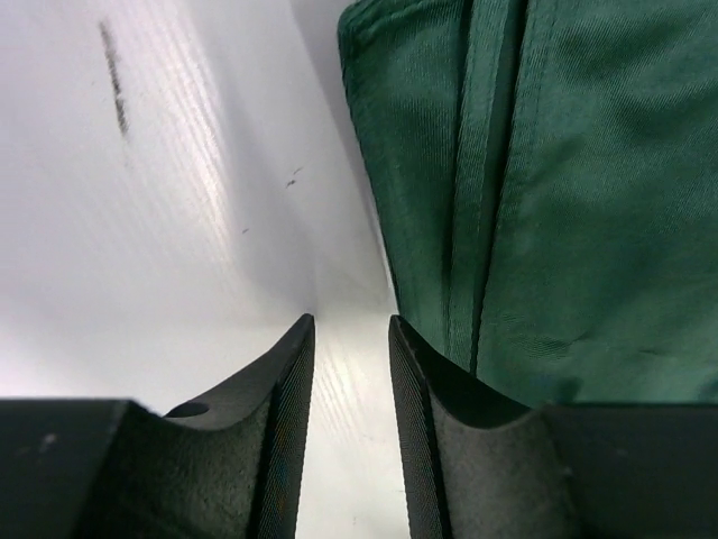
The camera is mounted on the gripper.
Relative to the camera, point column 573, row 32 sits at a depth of 10.3 centimeters.
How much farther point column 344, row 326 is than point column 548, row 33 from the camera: 5.7 centimeters.
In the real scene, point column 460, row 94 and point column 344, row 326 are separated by 8.6 centimeters, point to point.
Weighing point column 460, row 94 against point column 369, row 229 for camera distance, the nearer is point column 460, row 94.
